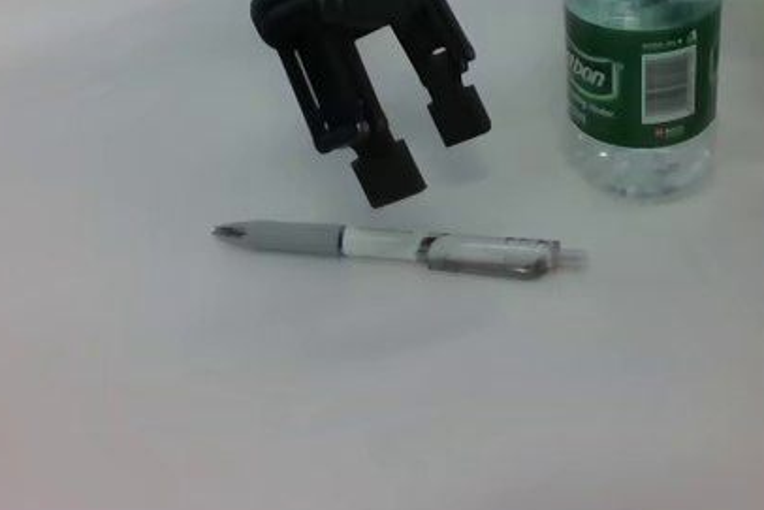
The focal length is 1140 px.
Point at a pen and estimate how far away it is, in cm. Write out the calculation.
Position in the image: (396, 245)
Endpoints: (213, 232), (584, 263)
Size in pixels = sqrt((584 - 213)^2 + (263 - 232)^2) = 372 px
True size ≈ 15.0 cm
Distance = focal length * true size / size in pixels = 1140 * 15.0 / 372 = 46.0 cm
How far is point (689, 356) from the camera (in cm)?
38.8
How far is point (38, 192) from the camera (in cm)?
50.1
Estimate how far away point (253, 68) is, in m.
0.57
